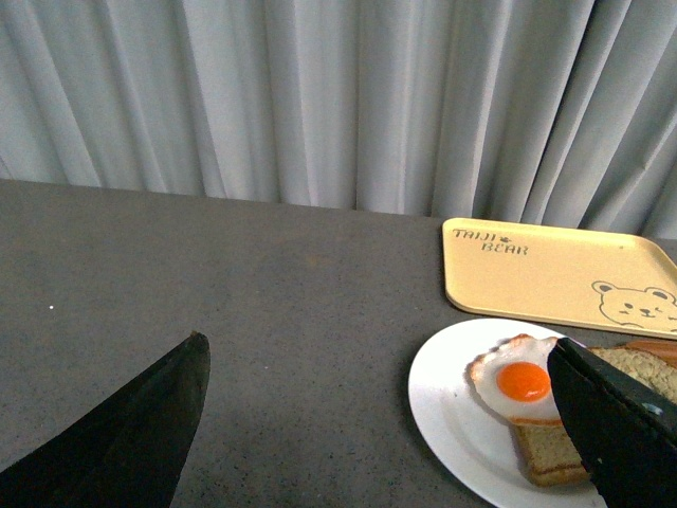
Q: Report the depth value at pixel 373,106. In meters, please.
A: about 0.612 m
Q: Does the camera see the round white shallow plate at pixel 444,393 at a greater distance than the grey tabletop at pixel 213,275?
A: no
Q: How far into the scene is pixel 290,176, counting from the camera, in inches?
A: about 27.2 in
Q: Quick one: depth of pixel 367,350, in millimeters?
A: about 435 mm
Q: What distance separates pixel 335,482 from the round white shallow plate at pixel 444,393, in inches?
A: about 5.0 in
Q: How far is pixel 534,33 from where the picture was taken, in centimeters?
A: about 53.9 cm
